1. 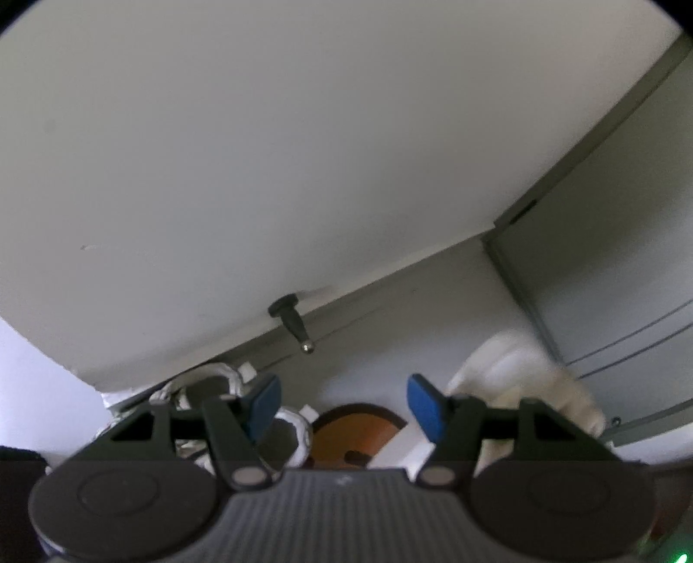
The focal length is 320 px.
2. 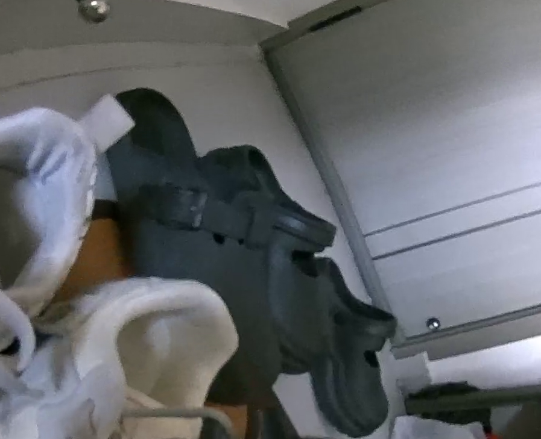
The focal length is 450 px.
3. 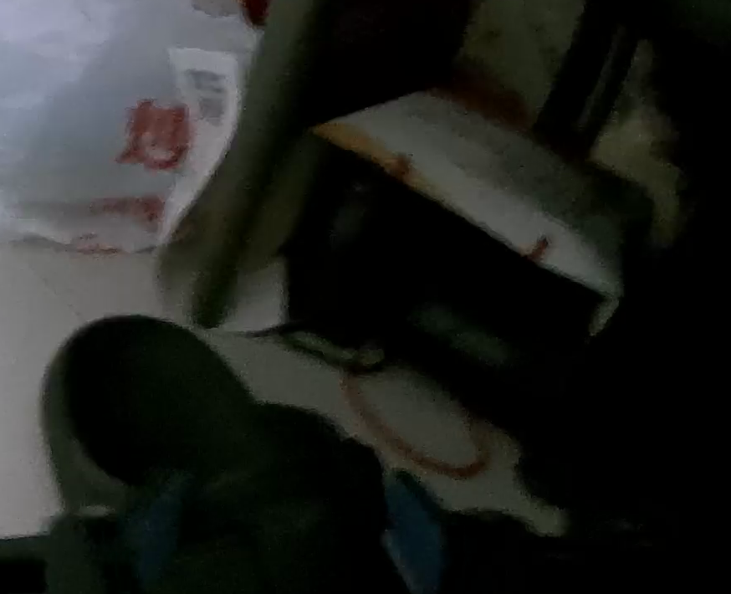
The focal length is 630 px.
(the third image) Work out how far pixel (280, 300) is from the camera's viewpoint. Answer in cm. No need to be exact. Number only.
36
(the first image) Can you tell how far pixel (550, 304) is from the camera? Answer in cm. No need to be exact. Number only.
54
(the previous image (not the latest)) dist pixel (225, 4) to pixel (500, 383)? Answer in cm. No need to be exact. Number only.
97
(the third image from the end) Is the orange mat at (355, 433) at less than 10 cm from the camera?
Nope.
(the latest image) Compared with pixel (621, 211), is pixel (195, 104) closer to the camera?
Yep.
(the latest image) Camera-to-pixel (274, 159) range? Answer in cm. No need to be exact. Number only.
31
